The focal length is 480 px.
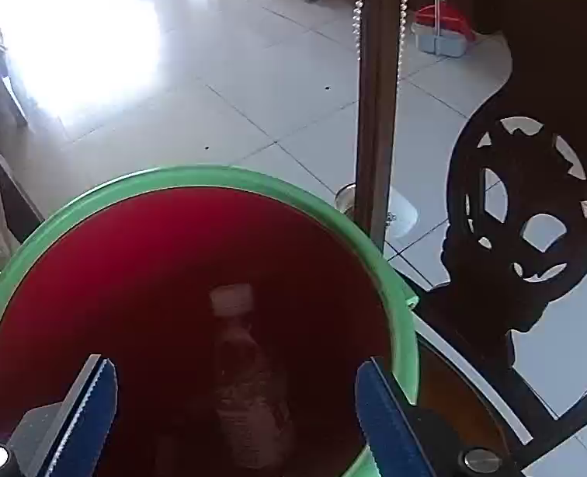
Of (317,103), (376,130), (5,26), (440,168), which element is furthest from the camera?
(5,26)

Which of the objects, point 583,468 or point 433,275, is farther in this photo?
point 433,275

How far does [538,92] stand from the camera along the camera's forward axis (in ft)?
1.09

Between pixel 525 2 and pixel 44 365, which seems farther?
pixel 525 2

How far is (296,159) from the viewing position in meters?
1.51

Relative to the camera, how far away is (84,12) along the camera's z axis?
9.018 feet

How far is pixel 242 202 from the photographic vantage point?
0.994 feet

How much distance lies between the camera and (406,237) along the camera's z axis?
1260 millimetres

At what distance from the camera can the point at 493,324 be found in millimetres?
481

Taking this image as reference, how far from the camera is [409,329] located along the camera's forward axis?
0.735ft

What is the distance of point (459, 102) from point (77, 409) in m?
1.73

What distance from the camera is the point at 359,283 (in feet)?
0.88

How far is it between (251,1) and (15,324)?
250.7 centimetres

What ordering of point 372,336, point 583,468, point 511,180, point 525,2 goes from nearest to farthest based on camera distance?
point 372,336 < point 525,2 < point 511,180 < point 583,468

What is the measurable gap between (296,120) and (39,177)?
1.00 m

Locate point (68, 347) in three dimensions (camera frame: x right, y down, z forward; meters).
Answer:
(-0.151, 0.074, 0.292)

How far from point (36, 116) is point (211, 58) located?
0.86 meters

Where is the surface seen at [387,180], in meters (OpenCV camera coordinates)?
(0.108, -0.066, 0.538)

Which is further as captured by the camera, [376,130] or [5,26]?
[5,26]

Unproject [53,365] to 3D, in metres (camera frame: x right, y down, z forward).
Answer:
(-0.156, 0.084, 0.277)

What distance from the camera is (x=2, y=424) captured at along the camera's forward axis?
21.4 centimetres

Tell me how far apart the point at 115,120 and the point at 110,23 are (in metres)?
1.12

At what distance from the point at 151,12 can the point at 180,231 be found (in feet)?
8.77
